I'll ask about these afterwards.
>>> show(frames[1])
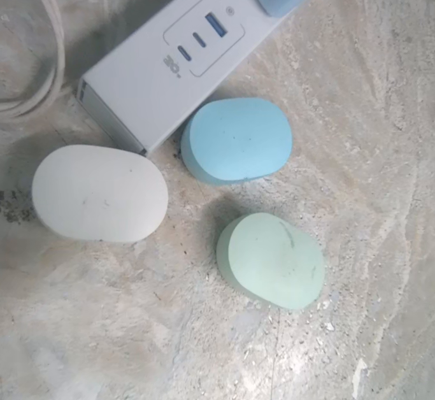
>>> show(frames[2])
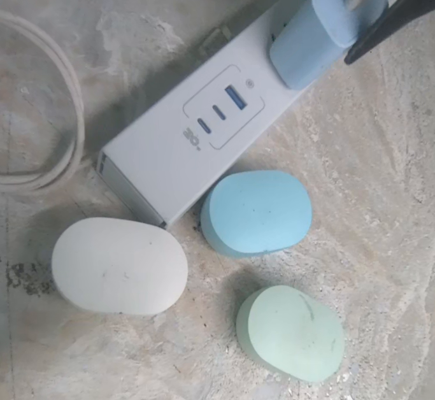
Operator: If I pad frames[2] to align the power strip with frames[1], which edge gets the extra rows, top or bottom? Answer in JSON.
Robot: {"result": "bottom"}
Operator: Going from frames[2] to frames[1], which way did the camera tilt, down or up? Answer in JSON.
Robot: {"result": "down"}
